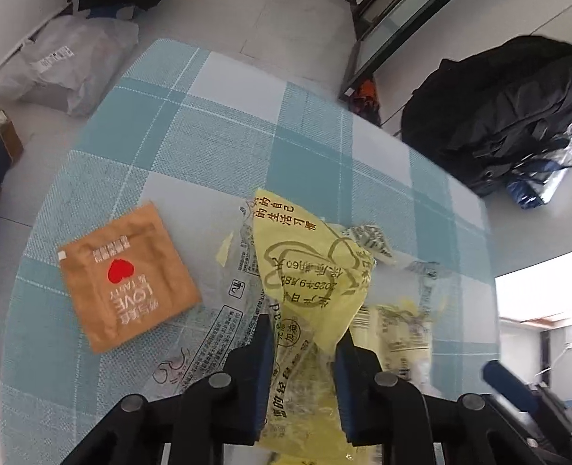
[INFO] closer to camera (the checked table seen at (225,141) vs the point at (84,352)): The point at (84,352)
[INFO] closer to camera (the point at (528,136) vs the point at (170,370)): The point at (170,370)
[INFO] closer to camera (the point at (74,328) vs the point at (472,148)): The point at (74,328)
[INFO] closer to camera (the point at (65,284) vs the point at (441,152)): The point at (65,284)
